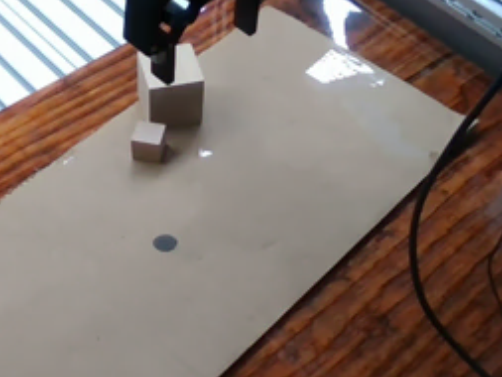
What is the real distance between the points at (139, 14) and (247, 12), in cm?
12.6
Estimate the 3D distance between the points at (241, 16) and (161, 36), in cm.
10.4
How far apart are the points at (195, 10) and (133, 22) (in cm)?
4.6
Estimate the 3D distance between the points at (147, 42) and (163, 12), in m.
0.038
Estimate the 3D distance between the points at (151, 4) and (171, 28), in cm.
3.7
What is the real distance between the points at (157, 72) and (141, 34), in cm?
4.5
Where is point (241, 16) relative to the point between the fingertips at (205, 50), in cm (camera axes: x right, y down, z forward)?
3.0, -3.0, 1.1
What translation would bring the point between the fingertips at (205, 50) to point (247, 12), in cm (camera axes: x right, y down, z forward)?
3.4, -3.1, 0.3
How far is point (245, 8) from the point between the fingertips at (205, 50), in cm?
4.7
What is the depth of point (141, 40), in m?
0.669
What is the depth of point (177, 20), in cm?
67.6
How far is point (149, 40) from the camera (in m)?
0.668
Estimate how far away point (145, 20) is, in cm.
65.5
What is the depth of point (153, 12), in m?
0.651
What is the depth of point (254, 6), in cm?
73.7
